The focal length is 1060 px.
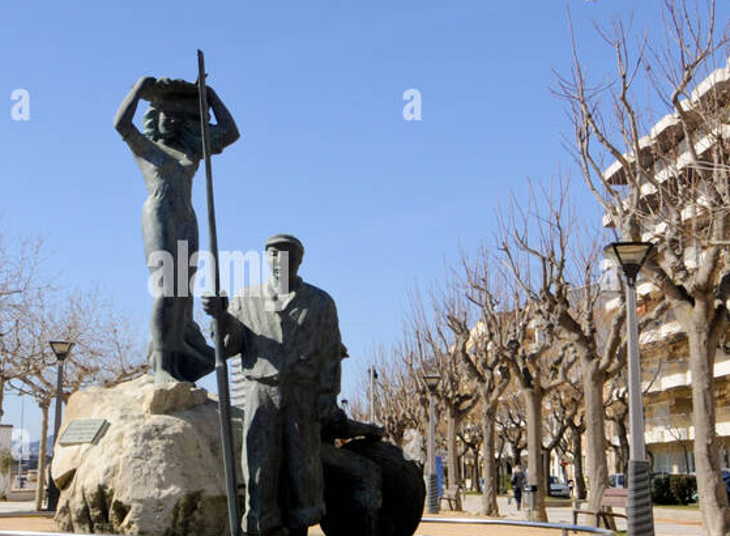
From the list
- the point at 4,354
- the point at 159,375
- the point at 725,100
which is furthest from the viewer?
the point at 4,354

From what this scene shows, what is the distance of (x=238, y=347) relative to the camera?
8580 mm

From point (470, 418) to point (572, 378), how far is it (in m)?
12.8

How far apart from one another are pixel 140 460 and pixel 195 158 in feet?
11.2

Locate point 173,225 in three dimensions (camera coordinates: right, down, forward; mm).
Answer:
(-1958, -433, 10719)

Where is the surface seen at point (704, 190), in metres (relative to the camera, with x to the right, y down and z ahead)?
(5.99, -1.35, 20.18)

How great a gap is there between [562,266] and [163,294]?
1774cm

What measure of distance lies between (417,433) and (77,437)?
4291 cm

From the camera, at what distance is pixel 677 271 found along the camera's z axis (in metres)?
20.5

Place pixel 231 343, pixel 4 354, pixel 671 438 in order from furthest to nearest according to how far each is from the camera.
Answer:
pixel 671 438 → pixel 4 354 → pixel 231 343

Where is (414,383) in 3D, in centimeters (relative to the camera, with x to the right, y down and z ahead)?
(214, 518, 4783)

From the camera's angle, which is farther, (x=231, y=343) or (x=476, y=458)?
(x=476, y=458)

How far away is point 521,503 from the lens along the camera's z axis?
37.0 m

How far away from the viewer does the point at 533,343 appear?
36.4 metres

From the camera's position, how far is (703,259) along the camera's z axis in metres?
19.2

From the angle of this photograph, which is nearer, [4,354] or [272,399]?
[272,399]

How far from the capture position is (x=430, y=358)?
45.8 metres

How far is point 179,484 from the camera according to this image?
29.0ft

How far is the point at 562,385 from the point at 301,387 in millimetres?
31177

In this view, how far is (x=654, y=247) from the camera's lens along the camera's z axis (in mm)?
18450

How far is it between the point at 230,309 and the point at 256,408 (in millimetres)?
912

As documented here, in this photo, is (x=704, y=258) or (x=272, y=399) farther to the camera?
(x=704, y=258)

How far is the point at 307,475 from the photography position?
28.6 feet
